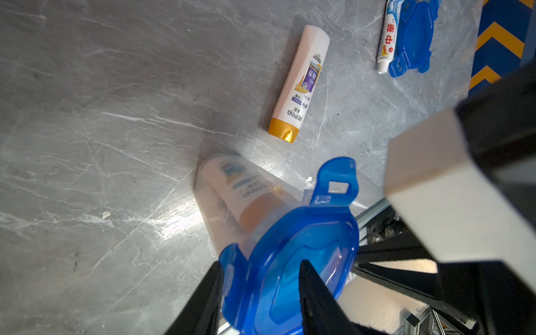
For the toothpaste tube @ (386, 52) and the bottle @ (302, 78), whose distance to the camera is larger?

toothpaste tube

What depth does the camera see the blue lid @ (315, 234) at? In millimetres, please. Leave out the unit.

99

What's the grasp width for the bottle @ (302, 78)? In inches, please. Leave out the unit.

1.4

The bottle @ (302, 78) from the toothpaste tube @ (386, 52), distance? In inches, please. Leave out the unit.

6.3

